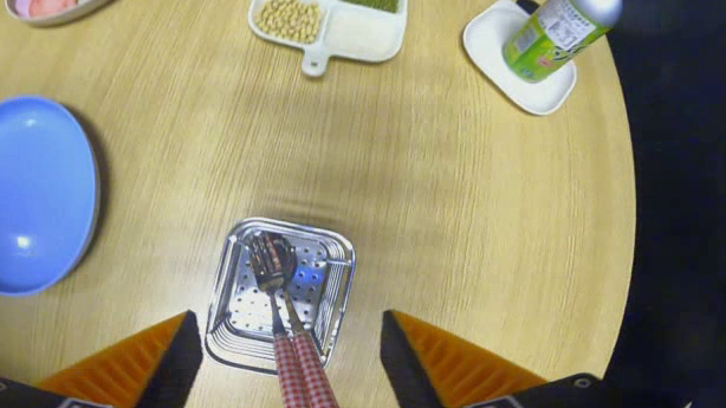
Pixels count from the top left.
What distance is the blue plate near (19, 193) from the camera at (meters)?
Maybe 0.248 m.
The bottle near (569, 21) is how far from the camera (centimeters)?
Looks like 25.3 cm.
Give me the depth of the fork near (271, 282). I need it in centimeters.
25.6 cm.
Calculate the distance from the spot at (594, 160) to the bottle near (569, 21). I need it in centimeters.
About 18.8 cm, straight-line.
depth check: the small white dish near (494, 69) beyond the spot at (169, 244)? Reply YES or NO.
YES
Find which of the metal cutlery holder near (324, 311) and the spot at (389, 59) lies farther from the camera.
That's the spot at (389, 59).
